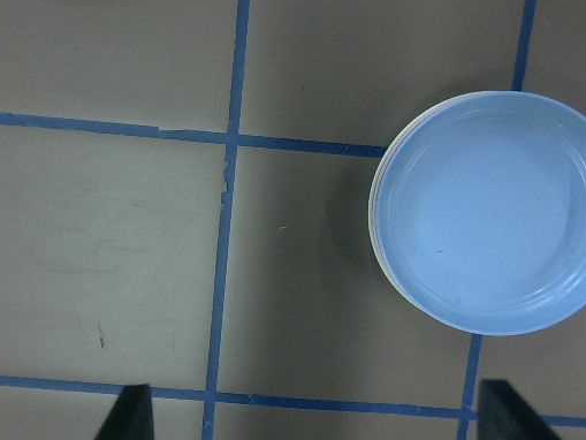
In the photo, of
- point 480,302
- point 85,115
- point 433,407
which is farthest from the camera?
point 433,407

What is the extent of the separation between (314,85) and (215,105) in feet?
0.287

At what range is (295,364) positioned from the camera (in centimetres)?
50.3

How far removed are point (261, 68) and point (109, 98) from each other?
133 mm

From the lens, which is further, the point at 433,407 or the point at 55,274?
the point at 433,407

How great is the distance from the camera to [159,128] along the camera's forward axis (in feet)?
1.499

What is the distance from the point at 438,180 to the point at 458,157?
0.026 m

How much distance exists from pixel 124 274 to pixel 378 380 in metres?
0.255

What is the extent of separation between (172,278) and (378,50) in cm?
27.1

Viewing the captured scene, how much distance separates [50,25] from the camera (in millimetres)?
435

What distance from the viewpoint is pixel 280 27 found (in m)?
0.449

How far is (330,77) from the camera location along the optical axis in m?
0.460

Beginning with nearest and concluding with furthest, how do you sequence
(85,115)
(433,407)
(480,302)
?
(85,115) < (480,302) < (433,407)

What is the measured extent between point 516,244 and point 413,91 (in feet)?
0.541

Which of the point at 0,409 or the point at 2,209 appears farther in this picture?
the point at 0,409

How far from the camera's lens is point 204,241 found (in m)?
0.477

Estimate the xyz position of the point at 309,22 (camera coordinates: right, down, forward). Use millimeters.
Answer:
(14, -168, 450)

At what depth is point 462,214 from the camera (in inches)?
18.87

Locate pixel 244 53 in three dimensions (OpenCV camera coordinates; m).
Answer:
(-0.041, -0.142, 0.451)

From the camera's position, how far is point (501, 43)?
46.4cm

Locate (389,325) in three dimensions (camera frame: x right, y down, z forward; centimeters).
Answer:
(8.9, 9.7, 50.3)

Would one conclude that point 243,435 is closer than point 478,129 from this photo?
No

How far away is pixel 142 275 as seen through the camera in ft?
1.572
